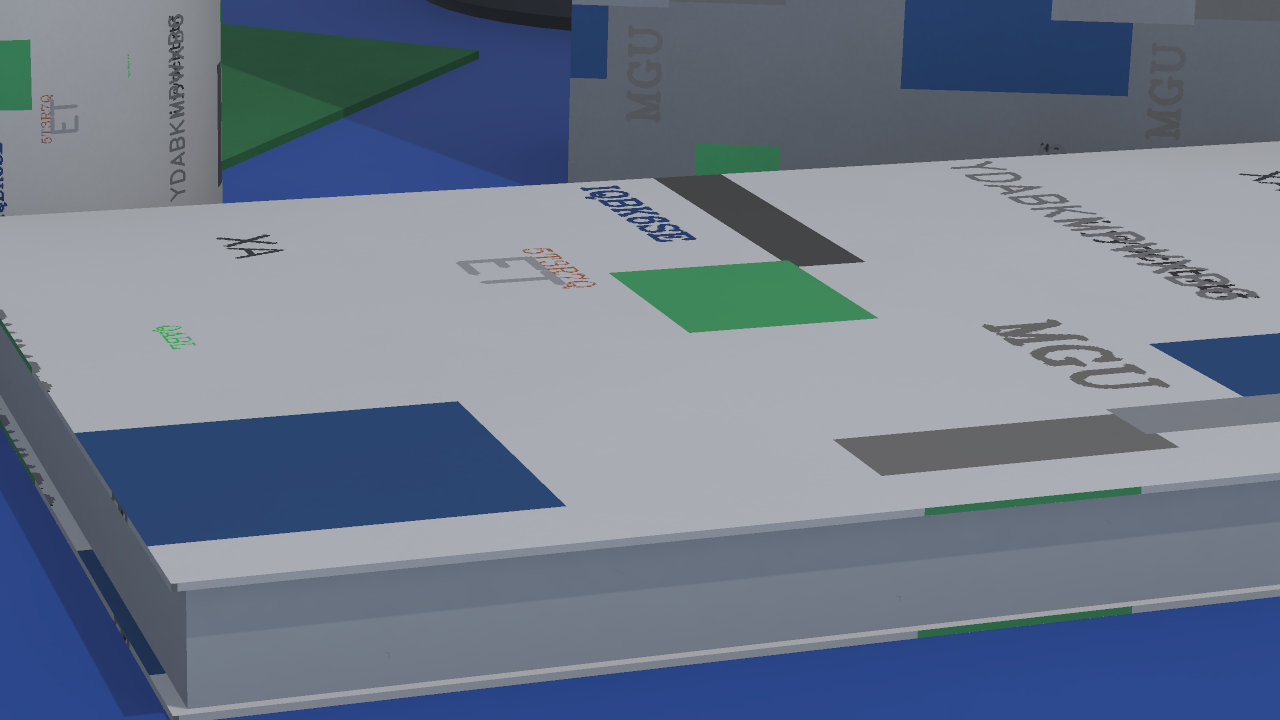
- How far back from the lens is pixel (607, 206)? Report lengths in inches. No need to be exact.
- approximately 21 in
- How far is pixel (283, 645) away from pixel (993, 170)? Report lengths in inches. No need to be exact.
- approximately 9 in
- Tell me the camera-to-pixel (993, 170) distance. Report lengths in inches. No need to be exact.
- approximately 22 in
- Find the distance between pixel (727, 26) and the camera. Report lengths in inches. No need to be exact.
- approximately 23 in
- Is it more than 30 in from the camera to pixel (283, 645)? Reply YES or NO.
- NO
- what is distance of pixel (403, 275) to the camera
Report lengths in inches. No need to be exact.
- approximately 19 in
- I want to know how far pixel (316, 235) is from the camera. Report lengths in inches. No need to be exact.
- approximately 20 in
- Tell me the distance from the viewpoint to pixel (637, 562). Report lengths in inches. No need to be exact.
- approximately 15 in
